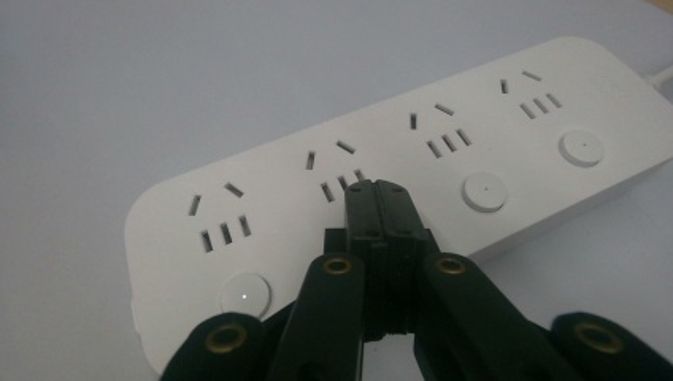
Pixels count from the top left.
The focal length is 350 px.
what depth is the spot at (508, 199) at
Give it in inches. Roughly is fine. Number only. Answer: 5
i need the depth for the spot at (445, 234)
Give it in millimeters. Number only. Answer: 110
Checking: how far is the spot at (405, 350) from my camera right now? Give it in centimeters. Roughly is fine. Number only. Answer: 12
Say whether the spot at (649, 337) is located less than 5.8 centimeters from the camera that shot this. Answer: no
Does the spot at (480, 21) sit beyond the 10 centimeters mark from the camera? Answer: yes
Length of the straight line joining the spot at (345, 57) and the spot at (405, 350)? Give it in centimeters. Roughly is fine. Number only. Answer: 15
